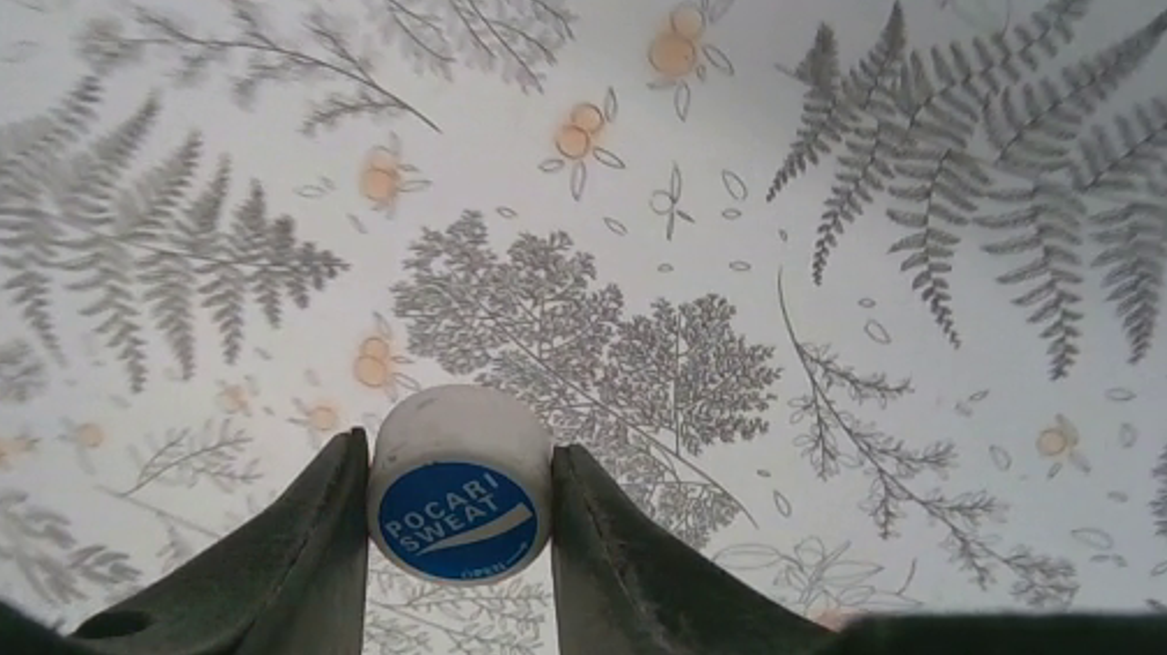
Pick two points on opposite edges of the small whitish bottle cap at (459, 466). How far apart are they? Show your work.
Real size ~ 3.1 cm
Opposite edges: (457, 584), (462, 385)
Size in the image = sqrt((462 - 457)**2 + (584 - 385)**2) = 199 px
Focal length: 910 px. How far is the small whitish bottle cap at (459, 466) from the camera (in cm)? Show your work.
Depth = focal length * real size / size in the image = 910 * 3.1 / 199 = 14.2 cm
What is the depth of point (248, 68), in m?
0.283
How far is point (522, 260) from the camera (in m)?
0.279
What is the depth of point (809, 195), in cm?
26.0
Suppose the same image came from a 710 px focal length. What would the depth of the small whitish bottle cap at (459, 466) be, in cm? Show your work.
Depth = focal length * real size / size in the image = 710 * 3.1 / 199 = 11.1 cm
